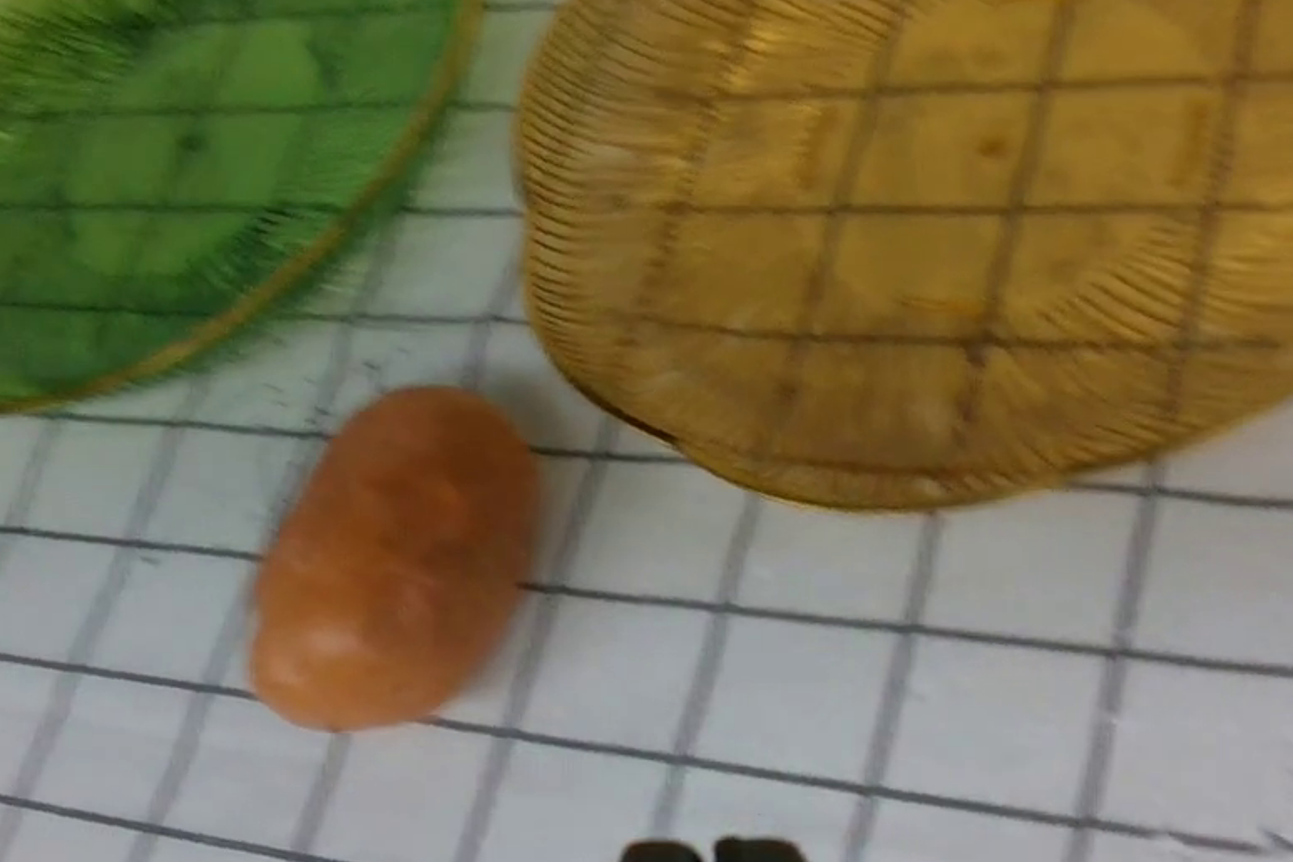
the potato near (400, 551) - width = 6.0 centimetres
depth of the potato near (400, 551) = 35.8 centimetres
